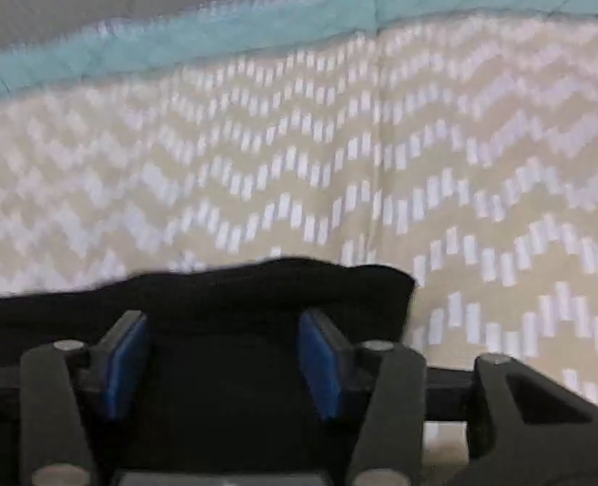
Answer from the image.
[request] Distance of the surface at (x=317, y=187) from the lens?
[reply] 24.5 cm
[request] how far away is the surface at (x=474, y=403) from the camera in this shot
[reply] 8.8 cm
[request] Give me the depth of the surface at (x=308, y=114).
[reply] 28.5 cm
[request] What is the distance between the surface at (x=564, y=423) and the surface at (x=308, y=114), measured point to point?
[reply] 23.3 cm
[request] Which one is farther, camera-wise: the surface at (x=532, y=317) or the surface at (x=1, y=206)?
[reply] the surface at (x=1, y=206)
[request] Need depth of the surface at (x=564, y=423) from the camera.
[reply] 7.6 cm
